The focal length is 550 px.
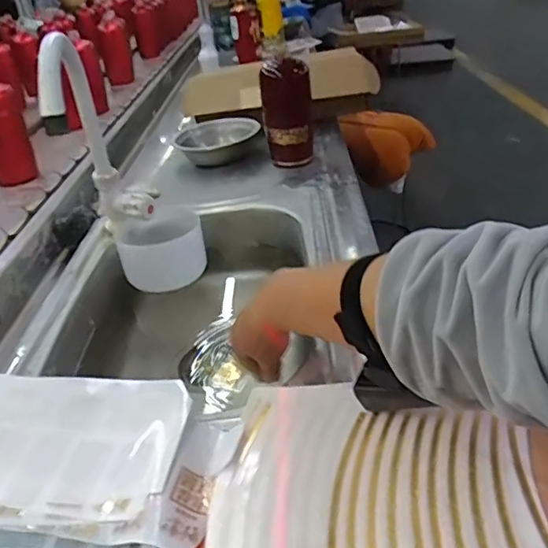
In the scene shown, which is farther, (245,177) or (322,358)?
(245,177)

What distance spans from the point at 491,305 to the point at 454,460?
16.3cm

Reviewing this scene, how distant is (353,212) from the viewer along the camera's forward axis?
0.762 metres

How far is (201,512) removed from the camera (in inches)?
15.11

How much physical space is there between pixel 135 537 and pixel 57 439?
125 millimetres

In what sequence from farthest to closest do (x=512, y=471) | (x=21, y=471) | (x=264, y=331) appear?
1. (x=264, y=331)
2. (x=21, y=471)
3. (x=512, y=471)

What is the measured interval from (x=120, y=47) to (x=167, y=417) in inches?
58.35

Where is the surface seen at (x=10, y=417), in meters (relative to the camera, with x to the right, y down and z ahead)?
(-0.225, 0.123, 0.467)

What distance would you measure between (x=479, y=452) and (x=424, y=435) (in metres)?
0.040

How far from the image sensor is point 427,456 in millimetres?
394

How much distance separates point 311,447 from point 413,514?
8.7 centimetres

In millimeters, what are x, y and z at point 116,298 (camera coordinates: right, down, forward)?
(-228, 36, 788)

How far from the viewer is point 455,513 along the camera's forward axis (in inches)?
14.05

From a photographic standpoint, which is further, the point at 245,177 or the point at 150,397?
the point at 245,177

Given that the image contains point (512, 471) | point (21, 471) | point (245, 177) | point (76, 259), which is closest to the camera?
point (512, 471)

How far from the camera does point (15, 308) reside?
0.689 meters

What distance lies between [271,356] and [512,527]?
25.1 centimetres

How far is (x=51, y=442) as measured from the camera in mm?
448

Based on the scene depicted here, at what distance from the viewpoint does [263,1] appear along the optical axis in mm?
2010

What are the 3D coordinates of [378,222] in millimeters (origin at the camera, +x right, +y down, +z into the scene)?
(406, -201, 2123)

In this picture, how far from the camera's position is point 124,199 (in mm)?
775

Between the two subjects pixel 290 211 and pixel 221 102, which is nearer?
pixel 290 211

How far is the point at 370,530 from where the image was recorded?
36.0 cm
